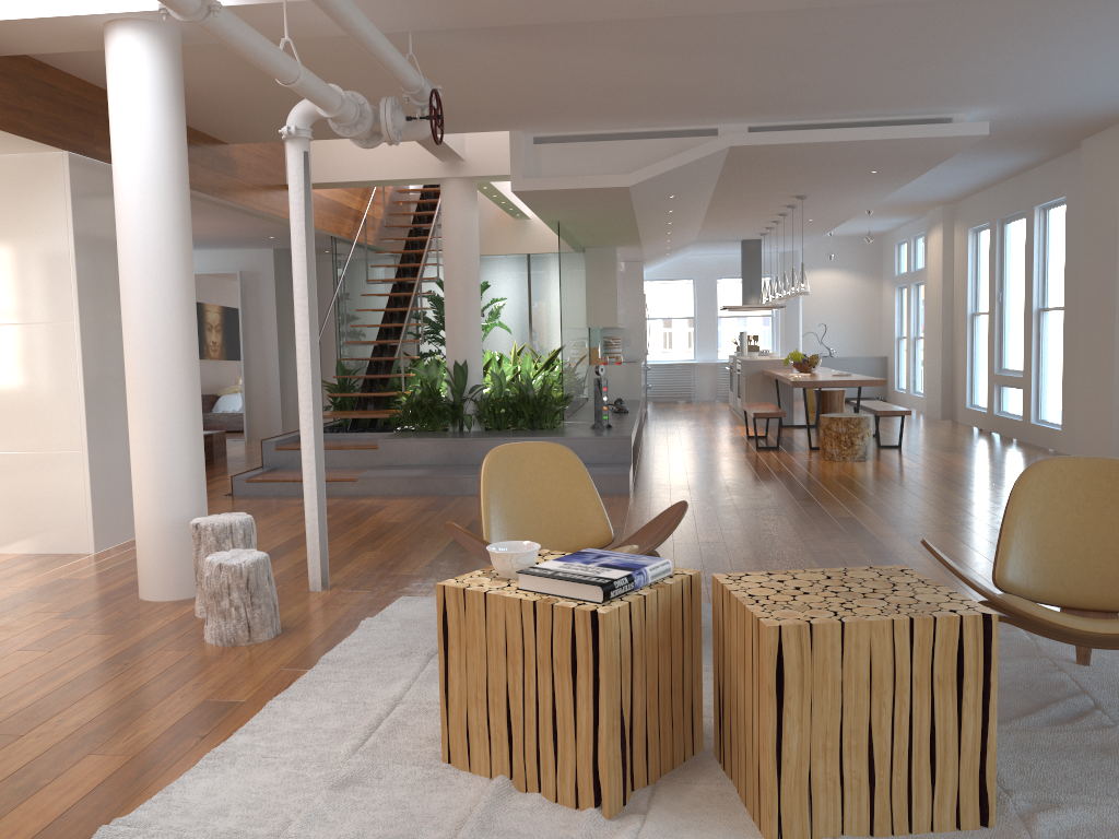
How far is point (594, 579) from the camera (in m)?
2.567
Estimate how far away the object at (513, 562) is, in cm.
269.8
